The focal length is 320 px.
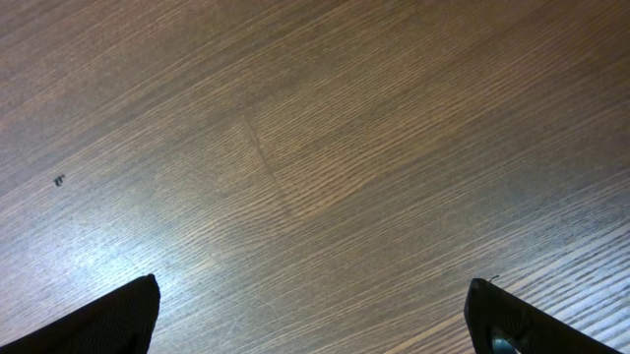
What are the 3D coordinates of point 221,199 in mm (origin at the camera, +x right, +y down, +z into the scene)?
(-75, 19, 266)

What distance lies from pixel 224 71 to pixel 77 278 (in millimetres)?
220

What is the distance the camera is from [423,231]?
0.249 meters

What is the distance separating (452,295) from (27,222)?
0.366 m

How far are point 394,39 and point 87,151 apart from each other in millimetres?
282

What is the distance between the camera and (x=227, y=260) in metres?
0.262

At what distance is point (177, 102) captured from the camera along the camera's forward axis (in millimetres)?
275

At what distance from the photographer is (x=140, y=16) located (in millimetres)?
284

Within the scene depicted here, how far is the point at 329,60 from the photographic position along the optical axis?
0.870 ft

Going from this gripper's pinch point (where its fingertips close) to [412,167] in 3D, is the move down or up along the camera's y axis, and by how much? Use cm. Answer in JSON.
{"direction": "up", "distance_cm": 4.1}

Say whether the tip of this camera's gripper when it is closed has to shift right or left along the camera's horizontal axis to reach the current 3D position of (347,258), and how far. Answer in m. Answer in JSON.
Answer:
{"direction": "right", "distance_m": 0.029}

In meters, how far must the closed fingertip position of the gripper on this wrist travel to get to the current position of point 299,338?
0.184

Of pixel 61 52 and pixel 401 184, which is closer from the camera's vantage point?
pixel 401 184

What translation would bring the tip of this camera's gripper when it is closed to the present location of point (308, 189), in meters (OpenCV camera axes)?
(-0.003, -0.024, 0.165)

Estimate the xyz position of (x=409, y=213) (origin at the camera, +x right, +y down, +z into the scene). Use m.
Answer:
(0.077, 0.030, 0.251)

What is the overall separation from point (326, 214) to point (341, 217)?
0.012 metres

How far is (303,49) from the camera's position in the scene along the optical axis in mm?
268

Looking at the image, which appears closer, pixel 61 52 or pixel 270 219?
pixel 270 219

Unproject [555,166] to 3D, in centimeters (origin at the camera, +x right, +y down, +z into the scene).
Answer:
(18.7, -0.7, 24.3)

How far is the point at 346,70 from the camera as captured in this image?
0.863 feet

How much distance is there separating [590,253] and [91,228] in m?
0.402

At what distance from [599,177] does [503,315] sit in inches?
9.42

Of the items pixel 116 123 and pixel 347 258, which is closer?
pixel 347 258

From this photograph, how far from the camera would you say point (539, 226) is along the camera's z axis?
0.791 ft

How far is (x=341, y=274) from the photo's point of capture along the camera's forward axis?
252 millimetres
